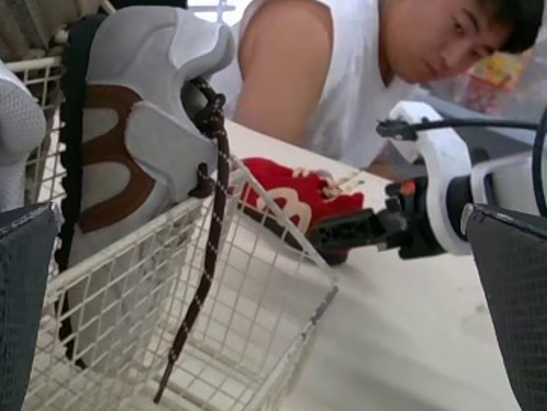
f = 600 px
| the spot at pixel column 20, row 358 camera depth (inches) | 3.2 |
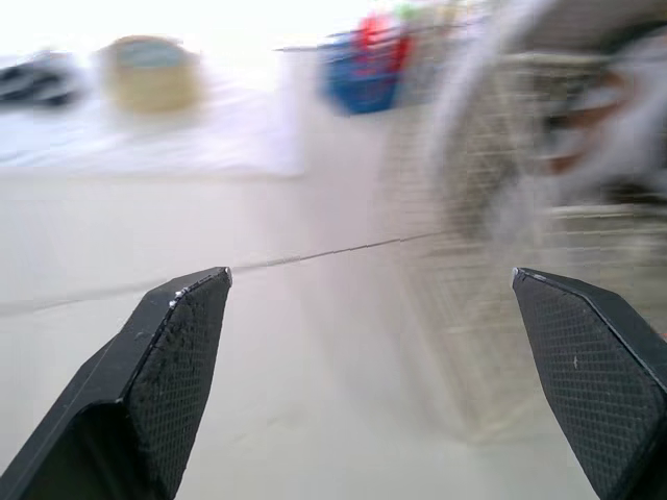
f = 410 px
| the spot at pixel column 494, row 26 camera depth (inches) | 8.4 |
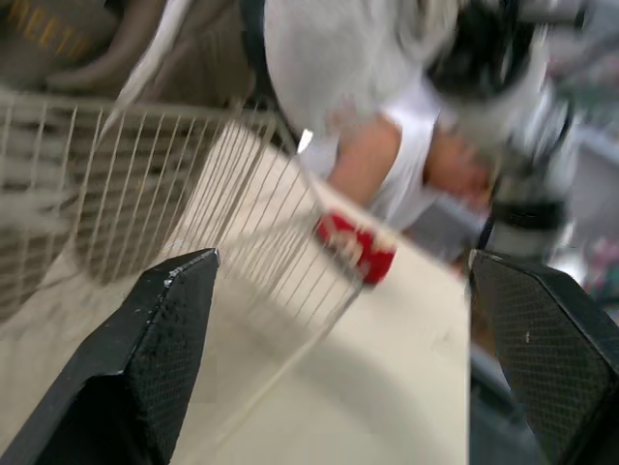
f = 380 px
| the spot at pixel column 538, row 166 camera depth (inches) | 11.6 |
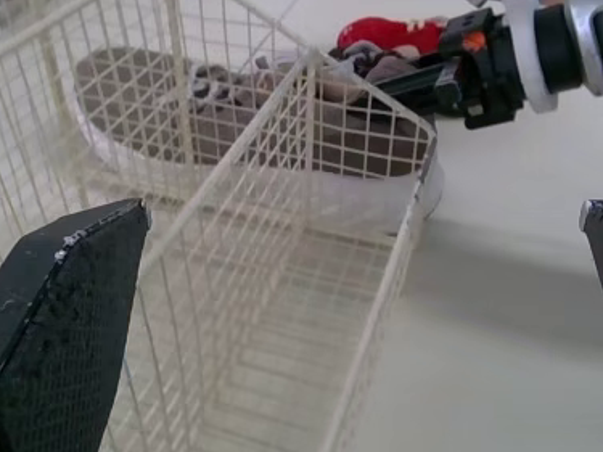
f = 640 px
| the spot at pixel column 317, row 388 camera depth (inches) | 12.8 |
